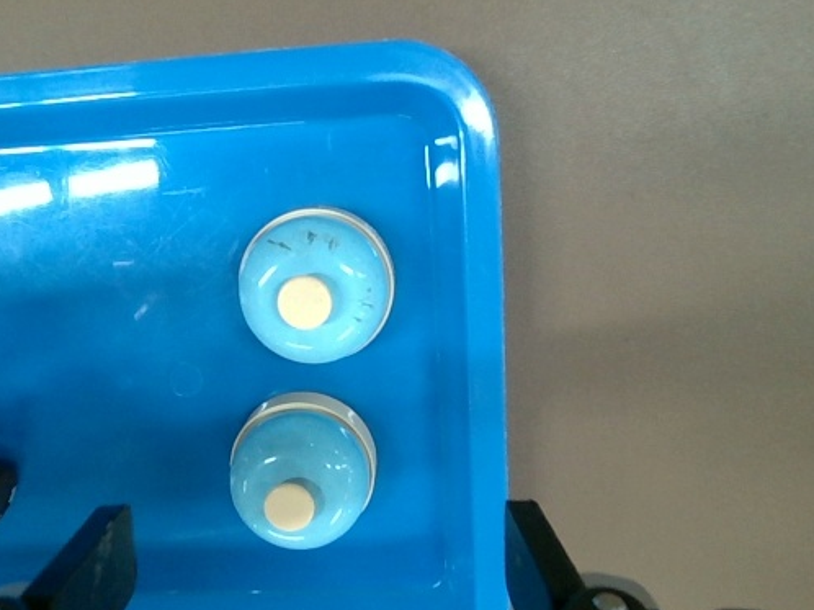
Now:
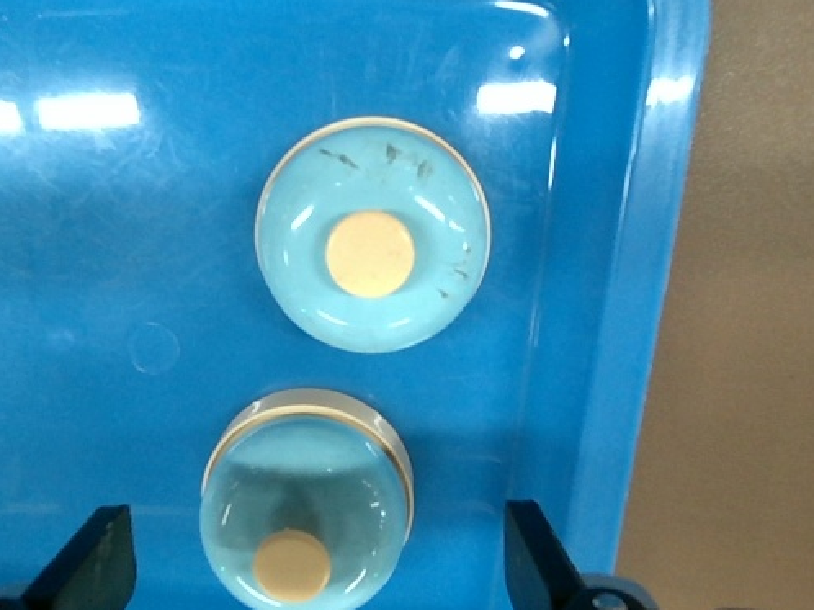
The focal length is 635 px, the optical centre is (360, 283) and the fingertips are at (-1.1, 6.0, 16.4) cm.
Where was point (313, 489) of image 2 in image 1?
[298, 457]
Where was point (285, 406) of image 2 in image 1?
[276, 406]
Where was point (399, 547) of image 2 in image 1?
[363, 489]
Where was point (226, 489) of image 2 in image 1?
[244, 466]
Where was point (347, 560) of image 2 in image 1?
[326, 500]
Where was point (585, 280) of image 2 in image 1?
[457, 294]
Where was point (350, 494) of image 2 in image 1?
[323, 457]
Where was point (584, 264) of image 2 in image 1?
[455, 284]
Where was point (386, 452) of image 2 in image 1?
[346, 426]
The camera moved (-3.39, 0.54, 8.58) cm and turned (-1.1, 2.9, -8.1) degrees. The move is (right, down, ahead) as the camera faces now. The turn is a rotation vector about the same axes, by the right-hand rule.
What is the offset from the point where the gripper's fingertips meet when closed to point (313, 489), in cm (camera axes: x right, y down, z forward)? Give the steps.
Match in image 1: (298, 457)
Lens distortion: small
With the camera's turn undone = (298, 457) rotated by (1.1, -2.9, 8.1) degrees = (243, 432)
Parallax in x = 243 − 313 = -70 px
Pixels from centre = 243 − 360 = -117 px
Depth = (focal length × move right − pixels from centre × move ahead) / parallax = (635 × (-3.39) − (-117) × 8.58) / (-70) = (-2152.65 − (-1003.86)) / (-70) = -1148.79 / (-70) = 16.4 cm
Right of the camera = (x − centre x) × depth / focal length = (313 − 360) × 16.4 / 635 = -1.2 cm
Down from the camera = (y − centre y) × depth / focal length = (489 − 283) × 16.4 / 635 = 5.3 cm
From the fingertips = (right, down, depth) − fingertips = (-1.2, 5.3, 16.4) − (-1.1, 6.0, 16.4) = (-0.1, -0.7, 0.0) cm
Between the fingers? yes
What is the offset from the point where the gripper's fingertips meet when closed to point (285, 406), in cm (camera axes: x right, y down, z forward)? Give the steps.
Match in image 1: (276, 406)
Lens distortion: small
With the camera's turn undone = (276, 406) rotated by (1.1, -2.9, 8.1) degrees = (228, 379)
Parallax in x = 228 − 285 = -57 px
Pixels from centre = 228 − 360 = -132 px
Depth = (focal length × move right − pixels from centre × move ahead) / parallax = (635 × (-3.39) − (-132) × 8.58) / (-57) = (-2152.65 − (-1132.56)) / (-57) = -1020.09 / (-57) = 17.9 cm
Right of the camera = (x − centre x) × depth / focal length = (285 − 360) × 17.9 / 635 = -2.1 cm
Down from the camera = (y − centre y) × depth / focal length = (406 − 283) × 17.9 / 635 = 3.5 cm
From the fingertips = (right, down, depth) − fingertips = (-2.1, 3.5, 17.9) − (-1.1, 6.0, 16.4) = (-1.0, -2.5, 1.5) cm
Between the fingers? no
